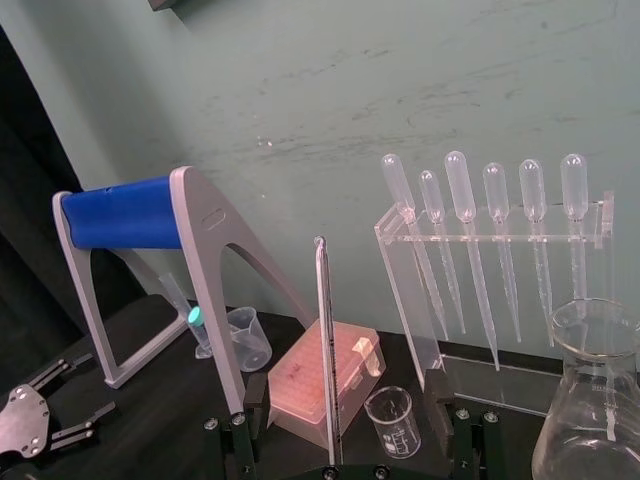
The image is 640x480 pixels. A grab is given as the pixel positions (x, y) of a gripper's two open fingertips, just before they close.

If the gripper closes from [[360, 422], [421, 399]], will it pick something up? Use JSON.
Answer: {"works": false, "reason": "blocked"}

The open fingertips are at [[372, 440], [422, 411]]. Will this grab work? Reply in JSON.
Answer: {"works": true}

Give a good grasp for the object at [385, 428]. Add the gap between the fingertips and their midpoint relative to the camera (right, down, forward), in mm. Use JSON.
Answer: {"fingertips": [[368, 437], [425, 414]], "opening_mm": 54, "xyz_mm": [65, 160, 349]}

